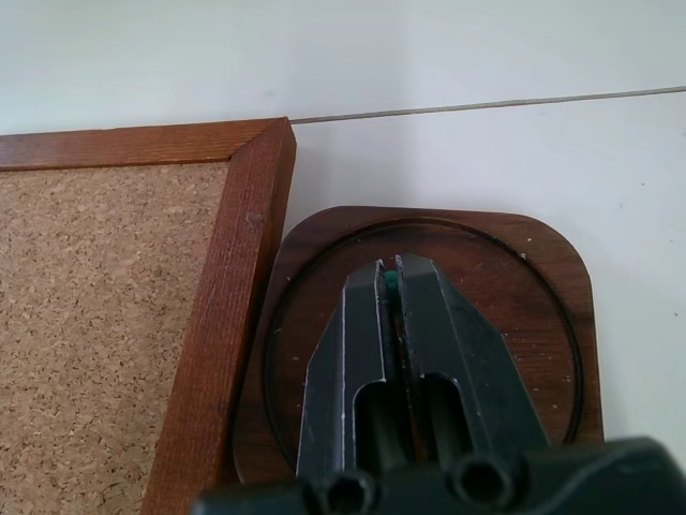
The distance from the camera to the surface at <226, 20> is eight inches.
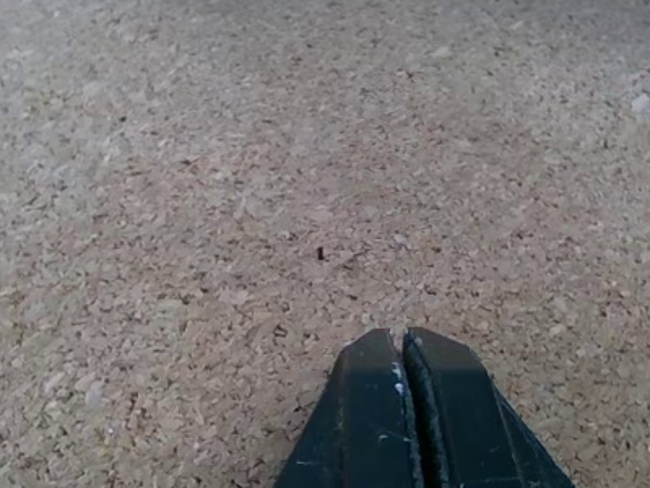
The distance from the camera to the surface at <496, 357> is four inches.
